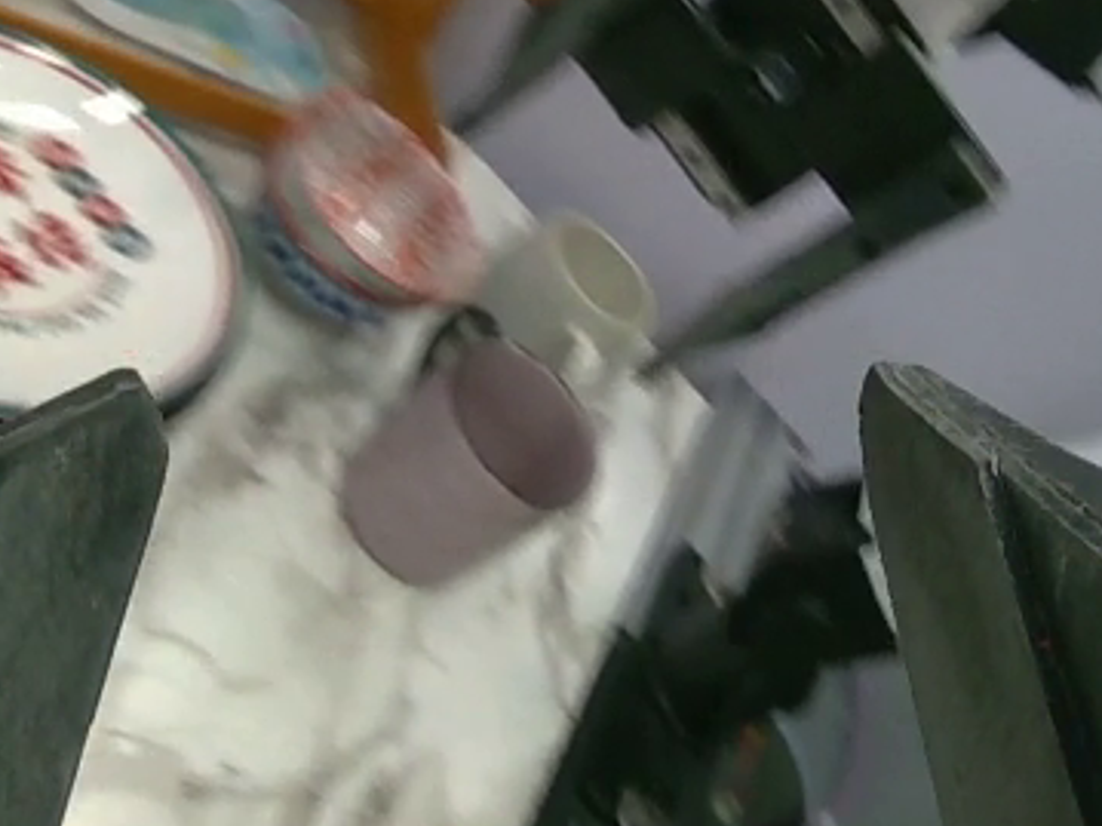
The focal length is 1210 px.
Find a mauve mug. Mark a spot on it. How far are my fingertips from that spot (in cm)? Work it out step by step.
Where the fingertips would meet: pixel (508, 393), depth: about 14.9 cm
Mauve mug: pixel (443, 505), depth: about 51.2 cm
Ahead = object depth - fingertip depth = 51.2 - 14.9 = 36.3 cm
Right of the fingertips: about -4.5 cm
Down from the fingertips: about 9.3 cm
Distance = sqrt(ahead^2 + right^2 + down^2) = sqrt(36.3^2 + (-4.5)^2 + 9.3^2) = 37.7 cm
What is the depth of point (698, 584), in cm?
69.2
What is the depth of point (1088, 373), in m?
0.807
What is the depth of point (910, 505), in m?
0.130
